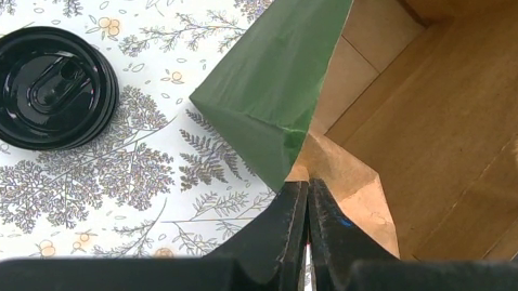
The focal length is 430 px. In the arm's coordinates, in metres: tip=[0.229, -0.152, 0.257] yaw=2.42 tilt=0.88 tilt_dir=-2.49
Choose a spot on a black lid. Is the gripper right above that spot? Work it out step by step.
Black lid: at (43, 86)
Where the gripper would land: (248, 149)
Gap right in the image ≈ -0.155 m
Gap up in the image ≈ 0.050 m
Image right, in the arm's axes = (cos(yaw), sin(yaw)) = (cos(2.42), sin(2.42)) = (-0.751, 0.661)
Image up, in the arm's axes = (-sin(yaw), cos(yaw)) = (-0.661, -0.751)
Move = gap right * image right + gap up * image up = -0.155 * (-0.751, 0.661) + 0.050 * (-0.661, -0.751) = (0.083, -0.140) m
Goal = tip + move = (0.229, -0.152) + (0.083, -0.140) = (0.312, -0.292) m
Length of the move = sqrt(0.083^2 + (-0.140)^2) = 0.163 m
Lined up (within 0.02 m)? 0.163 >= 0.02, so no
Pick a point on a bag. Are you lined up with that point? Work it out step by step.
Bag: at (508, 10)
Where the gripper would land: (248, 149)
Gap right in the image ≈ 0.165 m
Gap up in the image ≈ 0.100 m
Image right, in the arm's axes = (cos(yaw), sin(yaw)) = (cos(2.42), sin(2.42)) = (-0.751, 0.661)
Image up, in the arm's axes = (-sin(yaw), cos(yaw)) = (-0.661, -0.751)
Move = gap right * image right + gap up * image up = 0.165 * (-0.751, 0.661) + 0.100 * (-0.661, -0.751) = (-0.190, 0.034) m
Goal = tip + move = (0.229, -0.152) + (-0.190, 0.034) = (0.039, -0.118) m
Length of the move = sqrt((-0.190)^2 + 0.034^2) = 0.193 m
Lined up (within 0.02 m)? 0.193 >= 0.02, so no
